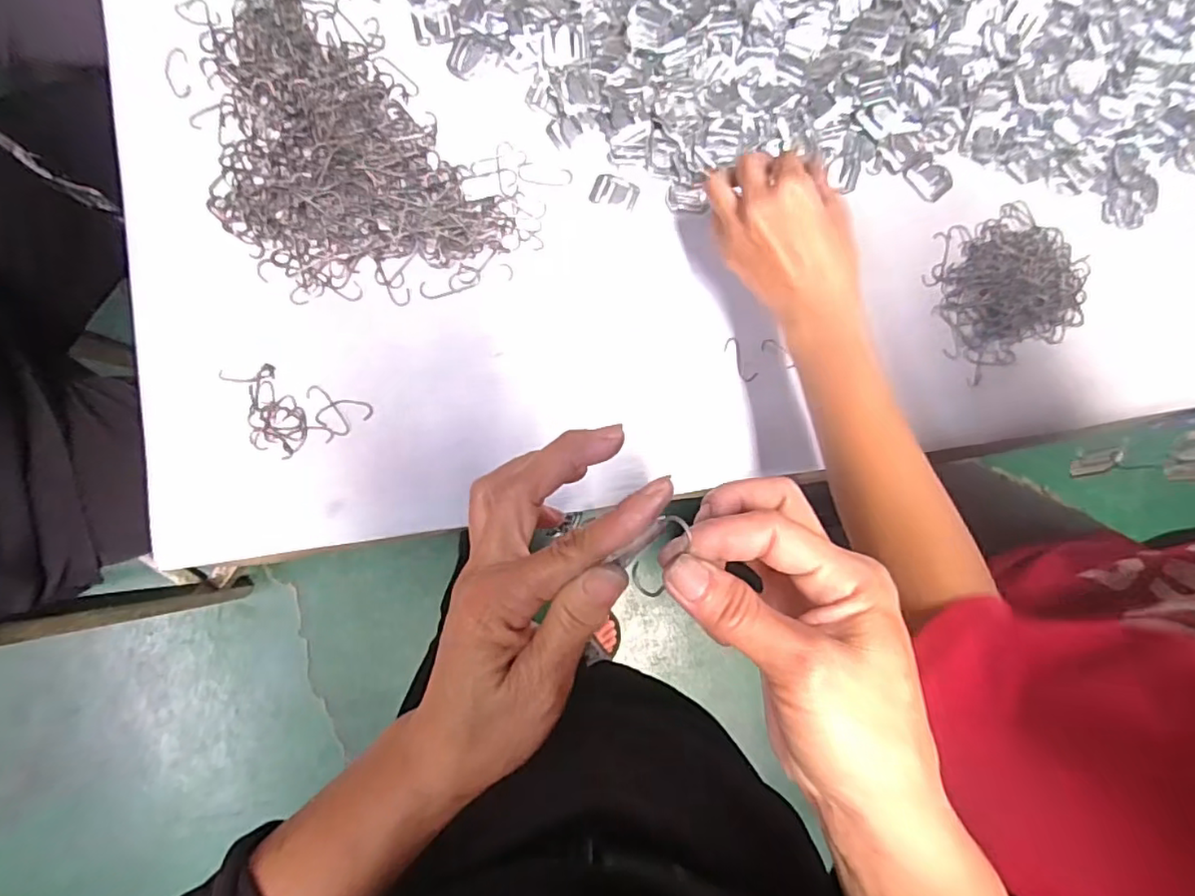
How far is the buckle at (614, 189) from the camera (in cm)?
45.0
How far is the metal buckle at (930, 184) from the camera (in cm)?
47.9
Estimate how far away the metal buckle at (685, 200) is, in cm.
45.1
